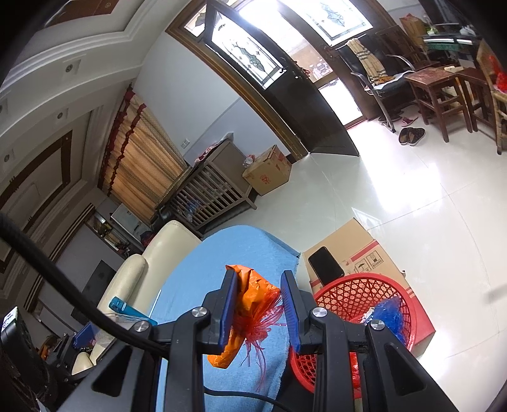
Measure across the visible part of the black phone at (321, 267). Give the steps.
Physical size ~ 7.6 cm
Endpoints: (314, 272), (335, 259)
Size in pixels = sqrt((335 - 314)**2 + (272 - 259)**2) = 25 px
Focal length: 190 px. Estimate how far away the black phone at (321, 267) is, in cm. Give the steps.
Depth = focal length * physical size / size in pixels = 190 * 7.6 / 25 = 57.8 cm
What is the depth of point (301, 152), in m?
2.460
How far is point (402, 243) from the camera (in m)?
0.818
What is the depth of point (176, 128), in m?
2.590
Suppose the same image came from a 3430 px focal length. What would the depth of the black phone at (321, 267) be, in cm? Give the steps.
Depth = focal length * physical size / size in pixels = 3430 * 7.6 / 25 = 1042.7 cm
